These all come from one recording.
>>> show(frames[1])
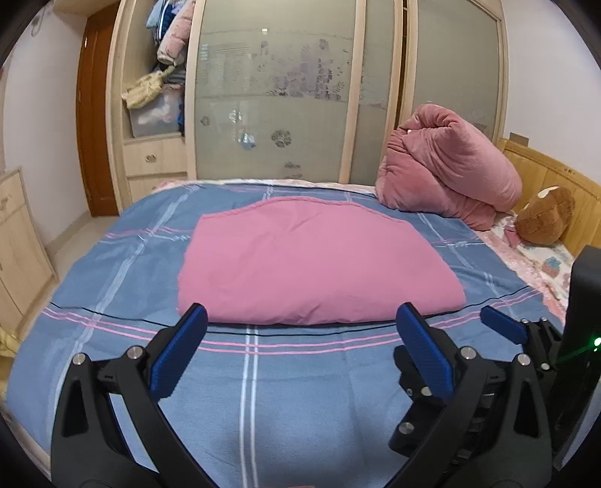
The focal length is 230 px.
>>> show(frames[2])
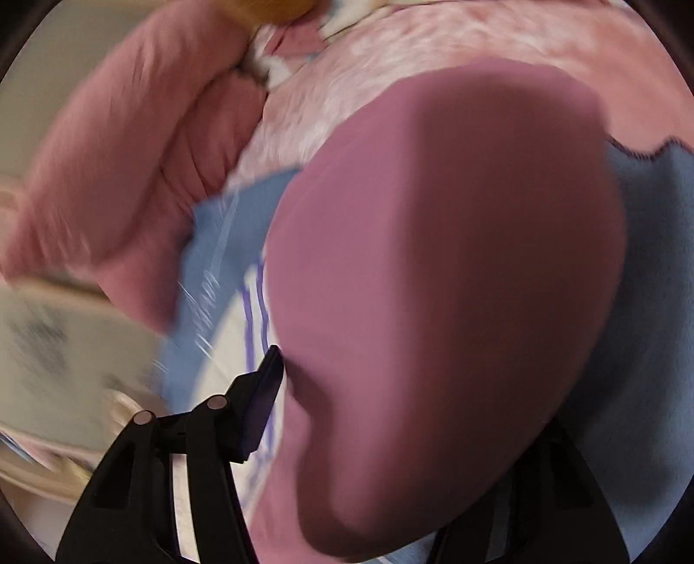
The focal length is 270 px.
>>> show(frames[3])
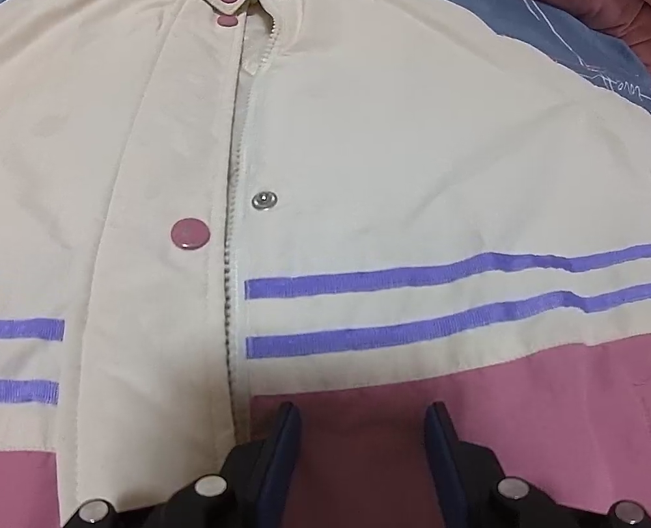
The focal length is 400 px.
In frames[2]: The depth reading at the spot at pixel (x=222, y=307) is 285 millimeters.
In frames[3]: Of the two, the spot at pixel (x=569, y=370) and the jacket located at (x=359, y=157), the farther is the jacket located at (x=359, y=157).
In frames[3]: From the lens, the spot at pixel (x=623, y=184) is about 169 millimeters away.
